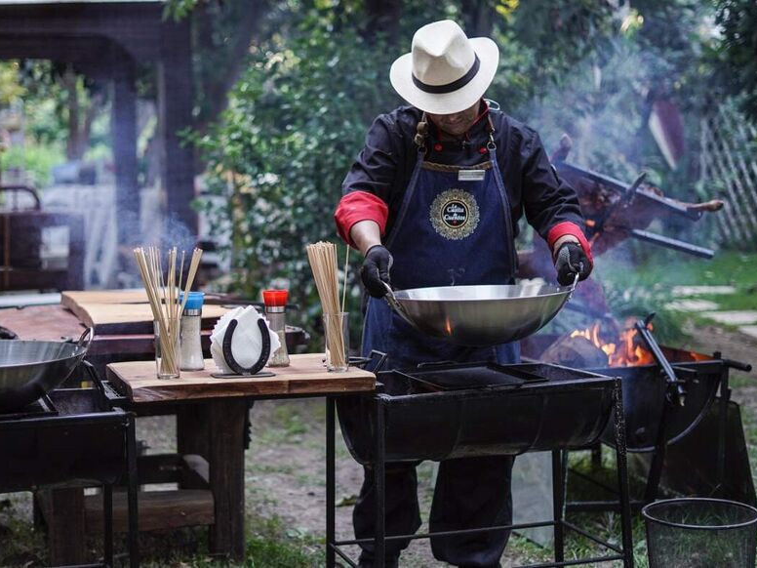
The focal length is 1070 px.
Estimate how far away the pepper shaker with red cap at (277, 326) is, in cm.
325.8
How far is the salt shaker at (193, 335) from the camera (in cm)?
316.4
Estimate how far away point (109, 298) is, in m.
4.79
